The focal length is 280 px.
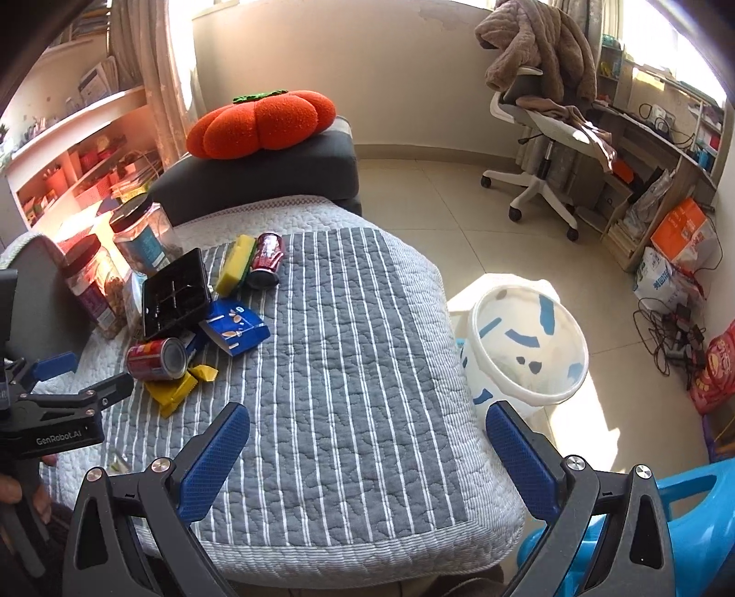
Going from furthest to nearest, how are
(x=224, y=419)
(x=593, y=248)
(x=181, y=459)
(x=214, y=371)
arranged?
(x=593, y=248) > (x=214, y=371) > (x=224, y=419) > (x=181, y=459)

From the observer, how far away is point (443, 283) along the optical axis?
78.3 cm

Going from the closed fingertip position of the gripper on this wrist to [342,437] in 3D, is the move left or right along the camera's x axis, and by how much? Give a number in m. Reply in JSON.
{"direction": "left", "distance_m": 0.028}

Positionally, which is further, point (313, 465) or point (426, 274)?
point (426, 274)

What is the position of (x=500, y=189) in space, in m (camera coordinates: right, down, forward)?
(0.667, -0.663, 1.212)

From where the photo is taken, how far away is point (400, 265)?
1.404 feet

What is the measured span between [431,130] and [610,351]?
136.4 cm

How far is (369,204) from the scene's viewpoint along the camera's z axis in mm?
1031

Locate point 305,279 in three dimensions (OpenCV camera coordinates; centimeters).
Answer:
(-9.4, -6.2, 41.1)

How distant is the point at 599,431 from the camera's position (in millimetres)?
496

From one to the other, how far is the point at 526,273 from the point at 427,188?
593mm

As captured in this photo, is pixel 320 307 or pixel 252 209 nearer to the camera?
pixel 320 307

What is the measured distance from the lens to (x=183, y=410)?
27.1cm

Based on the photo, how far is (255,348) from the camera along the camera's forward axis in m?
0.336

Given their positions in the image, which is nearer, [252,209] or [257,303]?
[257,303]

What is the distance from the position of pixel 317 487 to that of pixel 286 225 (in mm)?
428

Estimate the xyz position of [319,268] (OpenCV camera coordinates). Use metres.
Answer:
(-0.074, -0.080, 0.425)

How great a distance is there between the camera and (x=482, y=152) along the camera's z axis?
1.349 m

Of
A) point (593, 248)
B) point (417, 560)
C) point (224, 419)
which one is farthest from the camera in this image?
point (593, 248)

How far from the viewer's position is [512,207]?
1.008 meters

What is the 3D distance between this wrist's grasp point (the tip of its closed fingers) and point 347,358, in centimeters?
20.6

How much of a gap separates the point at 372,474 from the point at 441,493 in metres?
0.072

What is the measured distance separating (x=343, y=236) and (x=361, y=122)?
117.3 cm

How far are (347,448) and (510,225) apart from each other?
3.542 ft

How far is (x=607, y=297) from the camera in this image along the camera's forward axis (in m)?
0.788

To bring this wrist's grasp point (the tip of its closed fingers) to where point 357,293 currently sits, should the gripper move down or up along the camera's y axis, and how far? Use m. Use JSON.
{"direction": "up", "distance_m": 0.075}

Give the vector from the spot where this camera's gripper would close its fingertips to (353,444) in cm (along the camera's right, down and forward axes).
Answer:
(-1.6, 9.0, 14.1)
